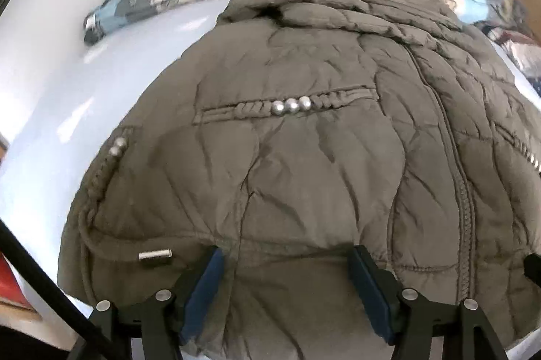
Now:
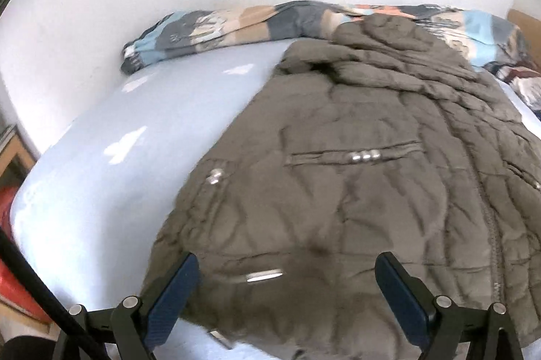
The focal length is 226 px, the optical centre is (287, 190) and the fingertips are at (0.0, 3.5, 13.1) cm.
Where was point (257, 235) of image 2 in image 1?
[146, 214]
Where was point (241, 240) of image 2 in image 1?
[129, 221]
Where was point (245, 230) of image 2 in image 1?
[135, 209]
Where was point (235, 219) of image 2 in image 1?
[126, 197]
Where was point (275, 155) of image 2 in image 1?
[184, 114]
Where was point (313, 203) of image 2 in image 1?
[213, 172]
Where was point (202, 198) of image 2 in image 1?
[100, 173]
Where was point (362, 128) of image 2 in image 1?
[296, 70]
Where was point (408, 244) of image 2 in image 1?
[329, 230]
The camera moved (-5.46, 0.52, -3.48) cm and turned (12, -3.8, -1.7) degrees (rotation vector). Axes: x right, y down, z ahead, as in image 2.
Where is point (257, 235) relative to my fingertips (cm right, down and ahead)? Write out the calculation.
Match in image 1: (146, 214)
Lens distortion: too large to triangulate
Depth: about 14.7 cm
Right of the camera = (x - centre x) * depth / focal length = (257 - 287) * 14.7 / 226 = -2.0 cm
Down from the camera = (y - centre y) * depth / focal length = (235 - 190) * 14.7 / 226 = 2.9 cm
Offset = (right, down, depth) - fingertips = (-2.0, 2.9, 14.7) - (0.0, 3.5, 13.1) = (-2.0, -0.6, 1.6) cm
Between the fingers? no
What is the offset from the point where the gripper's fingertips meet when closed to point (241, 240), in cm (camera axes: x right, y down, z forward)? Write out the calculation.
Match in image 1: (129, 221)
Lens distortion: too large to triangulate
Depth: about 14.3 cm
Right of the camera = (x - centre x) * depth / focal length = (241 - 287) * 14.3 / 226 = -2.9 cm
Down from the camera = (y - centre y) * depth / focal length = (240 - 190) * 14.3 / 226 = 3.2 cm
Offset = (right, down, depth) - fingertips = (-2.9, 3.2, 14.3) - (0.0, 3.5, 13.1) = (-2.9, -0.3, 1.2) cm
Between the fingers? maybe
